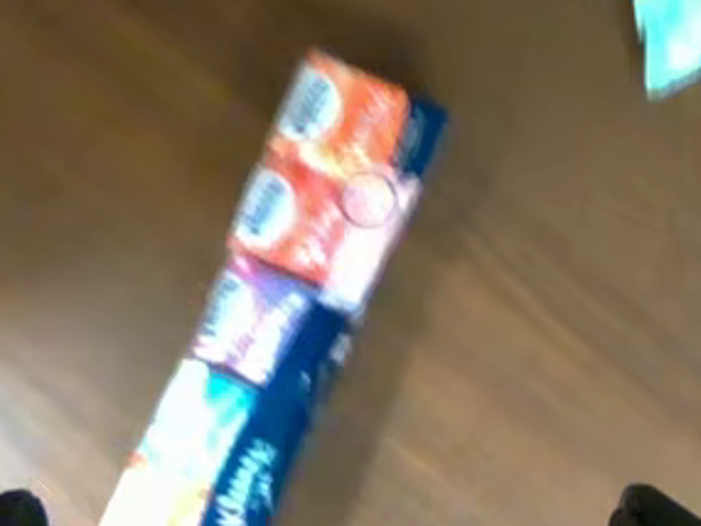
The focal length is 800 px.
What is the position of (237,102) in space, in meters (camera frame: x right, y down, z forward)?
(-0.064, -0.091, 0.449)

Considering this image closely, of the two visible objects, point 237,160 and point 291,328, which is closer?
point 291,328

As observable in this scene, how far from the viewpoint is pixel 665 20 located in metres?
0.415

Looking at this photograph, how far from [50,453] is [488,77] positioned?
0.321m

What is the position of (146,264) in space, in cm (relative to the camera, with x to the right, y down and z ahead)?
(-11.4, 0.1, 44.7)

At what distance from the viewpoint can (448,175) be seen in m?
0.440

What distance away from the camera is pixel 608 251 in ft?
1.422

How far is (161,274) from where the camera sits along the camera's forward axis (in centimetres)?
44.6

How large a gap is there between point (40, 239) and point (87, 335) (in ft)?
0.200

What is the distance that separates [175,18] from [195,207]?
0.360ft

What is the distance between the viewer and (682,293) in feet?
1.411

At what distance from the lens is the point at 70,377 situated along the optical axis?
0.446 metres

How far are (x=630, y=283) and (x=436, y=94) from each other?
5.82 inches

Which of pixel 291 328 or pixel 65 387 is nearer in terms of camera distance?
pixel 291 328

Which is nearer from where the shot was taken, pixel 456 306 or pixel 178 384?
pixel 178 384

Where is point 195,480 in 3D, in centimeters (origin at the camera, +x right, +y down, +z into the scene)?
(-7.4, 10.4, 38.2)

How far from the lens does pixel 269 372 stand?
38.0 cm

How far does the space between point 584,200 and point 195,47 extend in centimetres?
23.3

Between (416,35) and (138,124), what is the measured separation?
0.164 meters

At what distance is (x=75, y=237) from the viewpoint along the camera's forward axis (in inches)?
17.73

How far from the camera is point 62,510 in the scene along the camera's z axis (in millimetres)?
443
